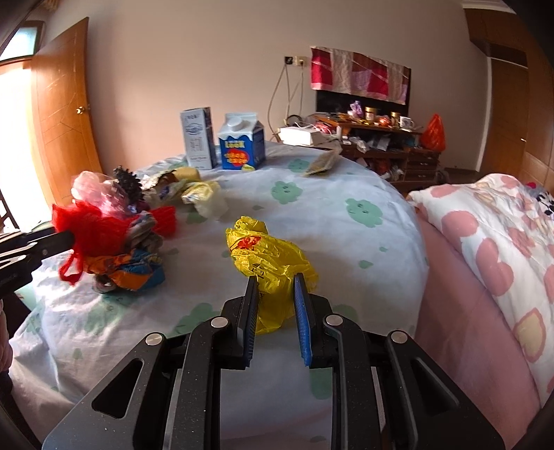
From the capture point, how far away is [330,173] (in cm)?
35.0

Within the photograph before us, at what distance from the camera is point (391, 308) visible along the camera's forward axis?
0.14m

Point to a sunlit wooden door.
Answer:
(63,113)

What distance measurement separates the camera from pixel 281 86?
4.780ft

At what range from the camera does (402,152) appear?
147.0cm

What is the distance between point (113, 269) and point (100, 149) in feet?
6.68

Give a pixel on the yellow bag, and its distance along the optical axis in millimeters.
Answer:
(269, 257), 130 millimeters

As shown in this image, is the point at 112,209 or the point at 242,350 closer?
the point at 242,350

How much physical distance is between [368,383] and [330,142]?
1.45 m

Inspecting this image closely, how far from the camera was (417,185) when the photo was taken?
5.423 feet

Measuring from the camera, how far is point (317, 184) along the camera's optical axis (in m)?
0.33

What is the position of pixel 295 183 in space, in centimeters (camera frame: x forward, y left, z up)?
(33.6, -2.8, 6.6)

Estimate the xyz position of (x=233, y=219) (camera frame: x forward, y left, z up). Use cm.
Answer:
(26.1, 5.4, 0.6)

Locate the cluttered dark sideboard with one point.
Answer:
(381,141)

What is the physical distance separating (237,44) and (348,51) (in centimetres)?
85.0

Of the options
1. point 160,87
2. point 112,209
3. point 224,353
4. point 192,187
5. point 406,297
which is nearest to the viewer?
point 224,353

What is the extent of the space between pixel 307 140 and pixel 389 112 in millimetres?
954

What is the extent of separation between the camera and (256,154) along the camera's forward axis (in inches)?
15.69

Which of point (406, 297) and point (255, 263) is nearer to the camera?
point (255, 263)

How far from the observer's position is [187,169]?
0.34m
